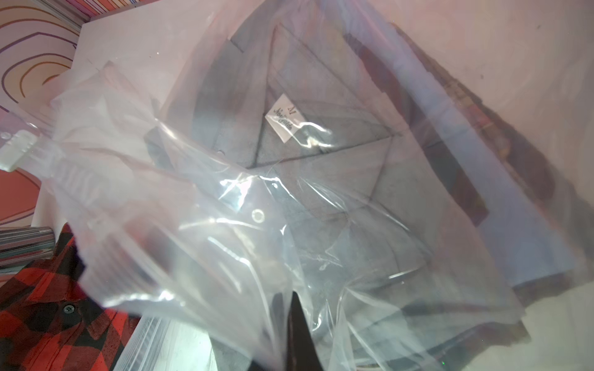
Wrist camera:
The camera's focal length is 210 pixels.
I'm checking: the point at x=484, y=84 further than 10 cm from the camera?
Yes
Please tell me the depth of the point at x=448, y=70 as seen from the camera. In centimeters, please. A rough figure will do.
Approximately 21 cm
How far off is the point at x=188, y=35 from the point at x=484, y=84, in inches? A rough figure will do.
Approximately 17 in
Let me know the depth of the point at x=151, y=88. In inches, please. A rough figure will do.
Approximately 15 in
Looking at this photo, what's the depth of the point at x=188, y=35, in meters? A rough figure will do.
Approximately 0.37 m
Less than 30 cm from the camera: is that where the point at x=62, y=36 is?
No
